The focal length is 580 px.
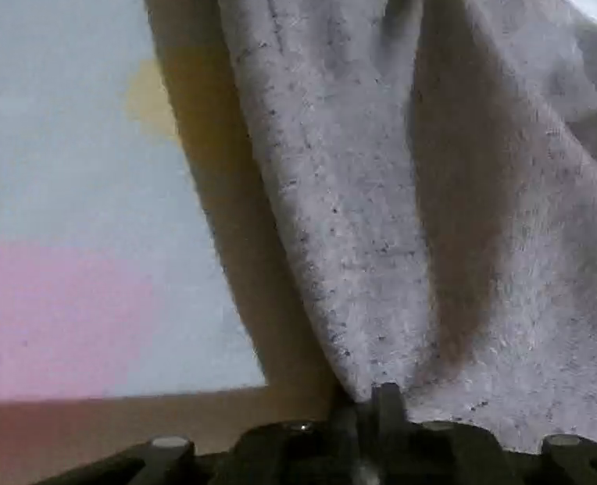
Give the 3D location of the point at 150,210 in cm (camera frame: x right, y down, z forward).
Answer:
(-4.5, -1.0, 17.2)

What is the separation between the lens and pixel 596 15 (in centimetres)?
35.0

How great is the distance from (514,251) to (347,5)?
12.0 cm

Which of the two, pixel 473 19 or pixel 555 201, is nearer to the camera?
pixel 555 201

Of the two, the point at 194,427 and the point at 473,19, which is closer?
the point at 194,427

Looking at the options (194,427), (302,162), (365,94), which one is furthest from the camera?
(365,94)

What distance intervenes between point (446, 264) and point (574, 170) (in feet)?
0.191

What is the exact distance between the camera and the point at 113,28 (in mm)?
205

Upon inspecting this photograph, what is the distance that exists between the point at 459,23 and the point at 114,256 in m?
0.154

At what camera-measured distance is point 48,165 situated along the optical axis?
16.7 cm

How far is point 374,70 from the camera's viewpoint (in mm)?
205

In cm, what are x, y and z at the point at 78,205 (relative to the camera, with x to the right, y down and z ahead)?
(-6.6, -1.2, 16.5)

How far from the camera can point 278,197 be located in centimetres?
16.9

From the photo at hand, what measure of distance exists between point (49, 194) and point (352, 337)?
99 mm

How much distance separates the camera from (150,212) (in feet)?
0.562

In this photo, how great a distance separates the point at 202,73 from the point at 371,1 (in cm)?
8.3

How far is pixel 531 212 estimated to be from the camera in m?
0.177

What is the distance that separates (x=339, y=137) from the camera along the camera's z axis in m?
0.188

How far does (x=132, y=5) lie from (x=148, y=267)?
0.117m

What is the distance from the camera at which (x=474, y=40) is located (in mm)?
204

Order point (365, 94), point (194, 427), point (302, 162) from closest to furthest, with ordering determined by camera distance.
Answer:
point (194, 427) → point (302, 162) → point (365, 94)

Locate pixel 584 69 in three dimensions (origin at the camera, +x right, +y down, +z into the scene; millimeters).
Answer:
(137, -86, 249)

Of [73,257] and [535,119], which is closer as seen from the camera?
[73,257]
